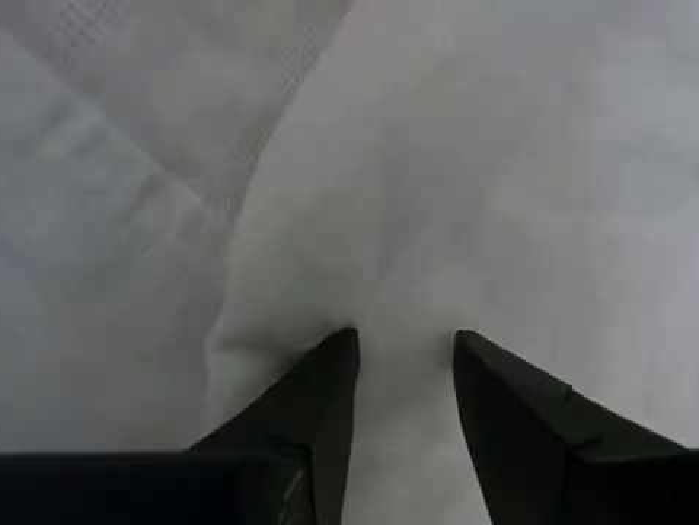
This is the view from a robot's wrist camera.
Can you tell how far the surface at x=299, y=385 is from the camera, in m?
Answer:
0.074 metres.
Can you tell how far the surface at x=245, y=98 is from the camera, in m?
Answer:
0.084 metres.
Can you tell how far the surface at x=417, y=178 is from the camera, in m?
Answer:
0.103 metres.
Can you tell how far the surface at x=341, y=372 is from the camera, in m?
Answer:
0.081 metres.
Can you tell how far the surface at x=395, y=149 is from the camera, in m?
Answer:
0.100 metres.
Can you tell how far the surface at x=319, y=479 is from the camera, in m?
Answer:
0.059 metres.
